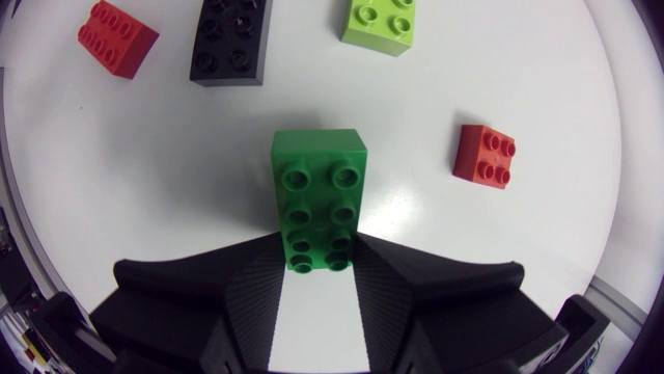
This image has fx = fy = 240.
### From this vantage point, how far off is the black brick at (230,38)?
83 millimeters

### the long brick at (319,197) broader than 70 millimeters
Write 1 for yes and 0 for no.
0

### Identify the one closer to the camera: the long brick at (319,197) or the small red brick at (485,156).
The long brick

